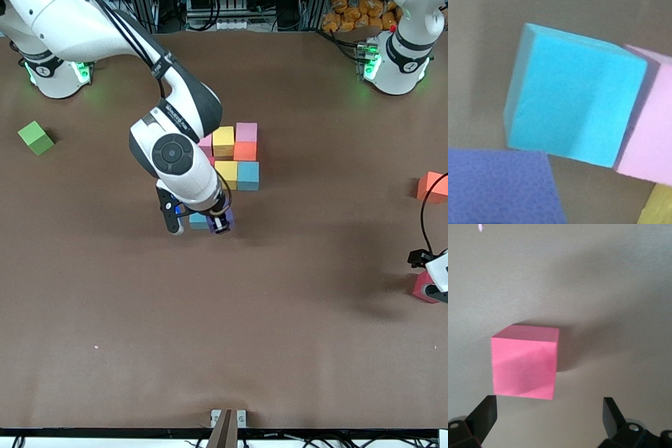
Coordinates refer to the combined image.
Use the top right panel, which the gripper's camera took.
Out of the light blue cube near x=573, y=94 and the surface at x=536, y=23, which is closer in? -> The light blue cube near x=573, y=94
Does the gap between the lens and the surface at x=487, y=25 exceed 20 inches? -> No
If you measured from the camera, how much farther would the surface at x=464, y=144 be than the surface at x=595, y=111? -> About 2.3 inches
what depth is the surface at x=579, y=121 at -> About 8.0 inches
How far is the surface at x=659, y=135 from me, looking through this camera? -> About 8.4 inches
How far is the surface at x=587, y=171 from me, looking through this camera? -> About 11.2 inches
